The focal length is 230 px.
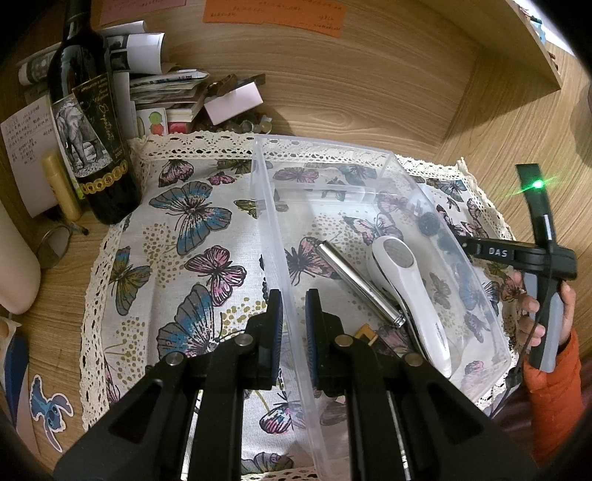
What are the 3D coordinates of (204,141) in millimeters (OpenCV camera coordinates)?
(-113, -120, 243)

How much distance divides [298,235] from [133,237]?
172mm

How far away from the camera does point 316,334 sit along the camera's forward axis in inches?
3.29

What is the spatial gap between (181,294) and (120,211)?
0.436 feet

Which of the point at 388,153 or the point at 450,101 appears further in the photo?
the point at 450,101

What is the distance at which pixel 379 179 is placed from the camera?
0.877ft

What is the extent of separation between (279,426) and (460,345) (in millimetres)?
189

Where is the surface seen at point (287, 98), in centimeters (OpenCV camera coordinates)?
(-1.5, -23.1, 32.2)

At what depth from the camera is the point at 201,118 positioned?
24.9 cm

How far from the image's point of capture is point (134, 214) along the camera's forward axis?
201mm

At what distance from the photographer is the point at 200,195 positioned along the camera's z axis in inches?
9.29

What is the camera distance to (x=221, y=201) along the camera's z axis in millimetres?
239

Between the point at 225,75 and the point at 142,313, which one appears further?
the point at 225,75

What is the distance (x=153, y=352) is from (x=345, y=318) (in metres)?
0.16

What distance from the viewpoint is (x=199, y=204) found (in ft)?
0.75

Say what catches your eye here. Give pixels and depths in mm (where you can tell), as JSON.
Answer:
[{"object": "dark wine bottle", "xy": [88, 122]}, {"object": "silver metal tube", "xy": [355, 285], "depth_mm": 193}, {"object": "yellow tube", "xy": [61, 184]}, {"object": "clear plastic bin", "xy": [266, 207]}, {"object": "butterfly-print cloth", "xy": [177, 236], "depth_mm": 199}]

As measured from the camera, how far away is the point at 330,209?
0.27 metres

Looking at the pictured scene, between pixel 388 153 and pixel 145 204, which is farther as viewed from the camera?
pixel 388 153
